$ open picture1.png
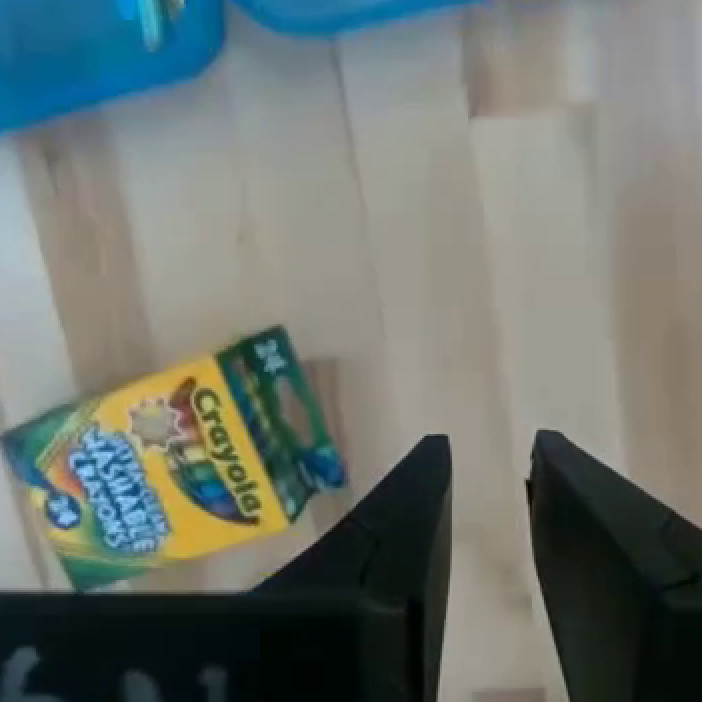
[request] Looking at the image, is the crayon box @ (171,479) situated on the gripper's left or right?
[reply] left
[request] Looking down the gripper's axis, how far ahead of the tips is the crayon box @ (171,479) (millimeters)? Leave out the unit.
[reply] 116
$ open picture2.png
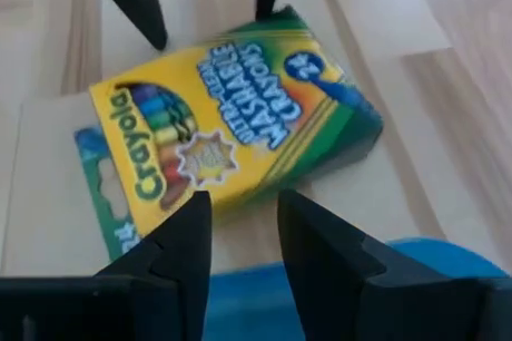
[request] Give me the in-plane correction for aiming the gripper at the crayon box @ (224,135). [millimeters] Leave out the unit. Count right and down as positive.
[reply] [-5, -11]
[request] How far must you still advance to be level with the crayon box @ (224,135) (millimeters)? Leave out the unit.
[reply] 35
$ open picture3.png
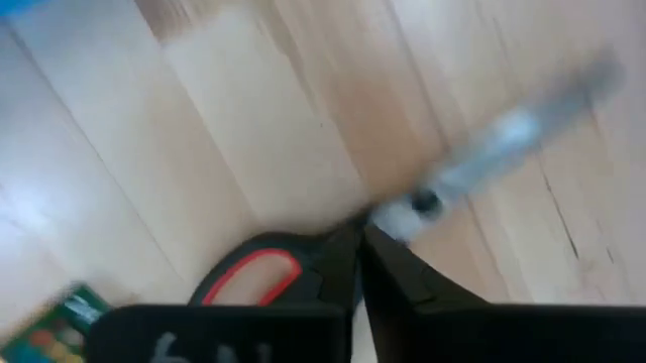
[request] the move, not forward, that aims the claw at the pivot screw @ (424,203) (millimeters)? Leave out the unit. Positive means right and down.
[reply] [29, -1]
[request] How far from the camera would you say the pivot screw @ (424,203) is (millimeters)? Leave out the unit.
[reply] 133
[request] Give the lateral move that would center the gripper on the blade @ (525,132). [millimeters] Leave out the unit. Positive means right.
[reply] 66
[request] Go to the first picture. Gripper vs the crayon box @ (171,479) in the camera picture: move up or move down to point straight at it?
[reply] down
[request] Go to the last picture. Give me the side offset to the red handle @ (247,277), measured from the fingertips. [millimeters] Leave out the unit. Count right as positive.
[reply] -45
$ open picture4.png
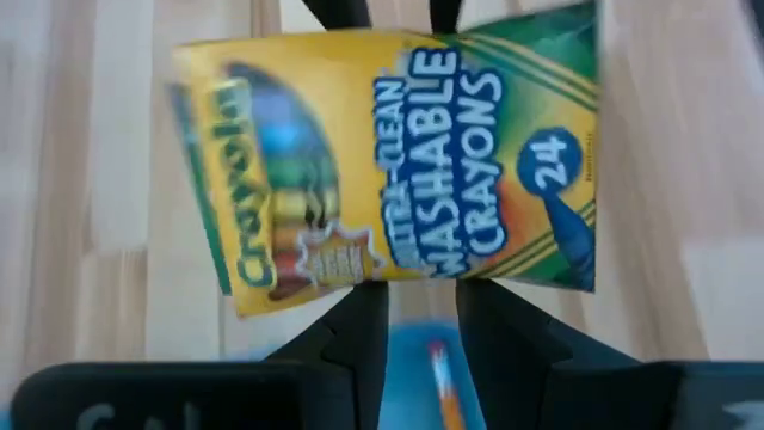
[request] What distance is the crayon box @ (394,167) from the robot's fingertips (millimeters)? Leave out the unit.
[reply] 47
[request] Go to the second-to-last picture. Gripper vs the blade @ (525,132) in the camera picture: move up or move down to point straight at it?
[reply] up
